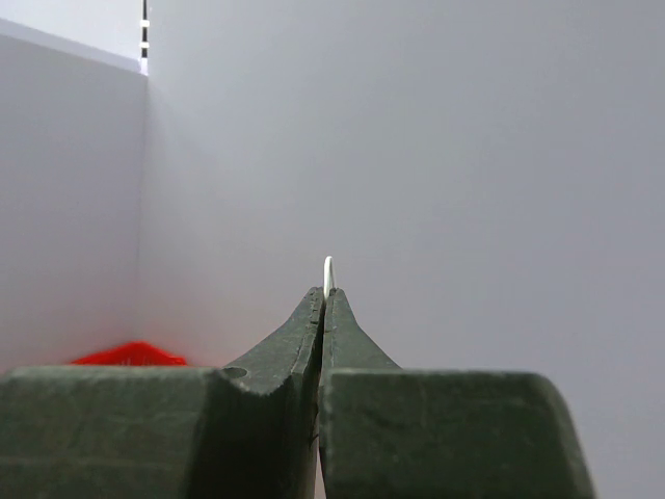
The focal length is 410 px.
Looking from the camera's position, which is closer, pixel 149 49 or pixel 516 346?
pixel 516 346

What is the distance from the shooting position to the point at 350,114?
2.378 feet

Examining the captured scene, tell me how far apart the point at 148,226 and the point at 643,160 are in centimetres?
97.4

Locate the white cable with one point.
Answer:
(328, 272)

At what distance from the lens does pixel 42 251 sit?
80.3 centimetres

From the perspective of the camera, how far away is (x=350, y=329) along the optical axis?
0.10m

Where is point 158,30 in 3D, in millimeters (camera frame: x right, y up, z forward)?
(-400, 476, 887)

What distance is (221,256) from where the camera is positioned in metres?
0.90

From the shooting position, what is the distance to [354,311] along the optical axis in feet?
2.54

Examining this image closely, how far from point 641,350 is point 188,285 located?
868 mm

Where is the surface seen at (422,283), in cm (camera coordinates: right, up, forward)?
(14.2, -6.2, 70.8)

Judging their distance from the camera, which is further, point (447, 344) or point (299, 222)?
point (299, 222)

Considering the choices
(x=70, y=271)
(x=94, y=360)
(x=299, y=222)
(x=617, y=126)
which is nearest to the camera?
(x=617, y=126)

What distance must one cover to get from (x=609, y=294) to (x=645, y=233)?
0.10 meters

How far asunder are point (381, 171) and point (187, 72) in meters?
0.49

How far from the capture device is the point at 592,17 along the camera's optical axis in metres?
0.54

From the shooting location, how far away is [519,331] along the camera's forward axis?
0.64m

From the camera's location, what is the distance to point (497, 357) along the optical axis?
26.09 inches
